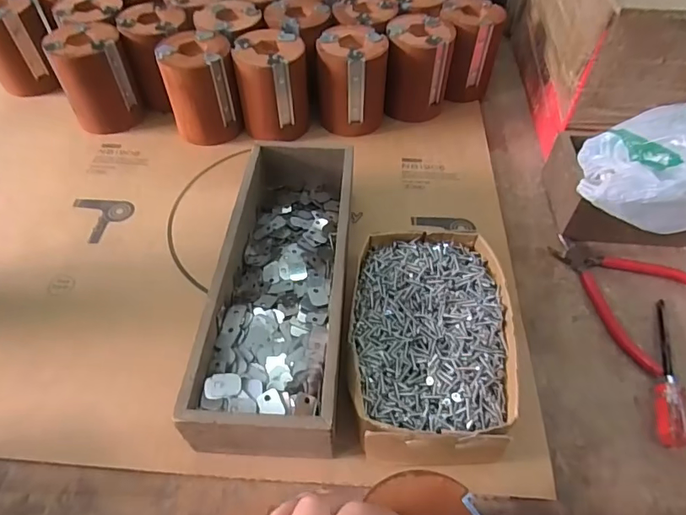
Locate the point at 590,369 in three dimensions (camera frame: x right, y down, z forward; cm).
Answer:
(20.5, 9.3, 39.3)

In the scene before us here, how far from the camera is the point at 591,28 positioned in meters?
0.451

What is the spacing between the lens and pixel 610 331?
1.368 feet

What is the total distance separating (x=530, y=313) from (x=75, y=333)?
39.8 cm

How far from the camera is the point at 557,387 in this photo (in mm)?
384

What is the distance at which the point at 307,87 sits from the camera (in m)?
0.556

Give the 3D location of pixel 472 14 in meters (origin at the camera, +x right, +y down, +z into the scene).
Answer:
(0.157, -0.293, 0.573)

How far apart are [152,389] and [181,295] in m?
0.090

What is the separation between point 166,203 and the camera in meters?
0.502

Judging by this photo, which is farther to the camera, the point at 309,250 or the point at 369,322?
the point at 309,250

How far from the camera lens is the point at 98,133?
567mm

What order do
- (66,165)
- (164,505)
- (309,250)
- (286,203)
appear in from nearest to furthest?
(164,505)
(309,250)
(286,203)
(66,165)

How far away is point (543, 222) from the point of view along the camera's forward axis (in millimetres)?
501

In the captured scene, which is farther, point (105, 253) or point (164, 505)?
point (105, 253)

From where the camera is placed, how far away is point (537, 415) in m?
0.357

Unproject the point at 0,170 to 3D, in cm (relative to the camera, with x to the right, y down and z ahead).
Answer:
(-38.4, -9.7, 53.2)

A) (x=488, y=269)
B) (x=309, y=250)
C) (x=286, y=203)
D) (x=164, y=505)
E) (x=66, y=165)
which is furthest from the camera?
(x=66, y=165)

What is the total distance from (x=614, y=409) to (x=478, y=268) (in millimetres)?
152

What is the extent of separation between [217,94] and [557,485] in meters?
0.487

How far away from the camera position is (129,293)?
1.416 feet

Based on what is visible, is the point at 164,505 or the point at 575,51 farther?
the point at 575,51

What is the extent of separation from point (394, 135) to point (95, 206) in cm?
34.4

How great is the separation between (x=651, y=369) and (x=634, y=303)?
70 millimetres
